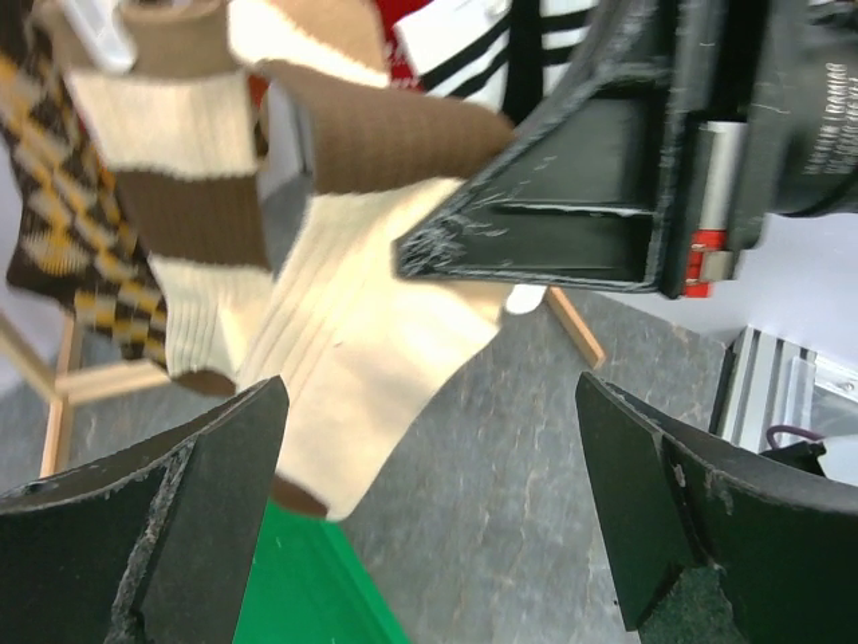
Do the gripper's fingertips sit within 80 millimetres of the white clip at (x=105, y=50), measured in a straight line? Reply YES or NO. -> NO
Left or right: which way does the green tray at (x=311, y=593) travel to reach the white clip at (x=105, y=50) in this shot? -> left
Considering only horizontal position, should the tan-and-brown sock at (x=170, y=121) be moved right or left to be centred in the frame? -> right
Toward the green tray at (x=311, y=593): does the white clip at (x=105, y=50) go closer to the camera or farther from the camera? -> farther
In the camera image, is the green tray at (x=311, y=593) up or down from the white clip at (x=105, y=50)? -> down
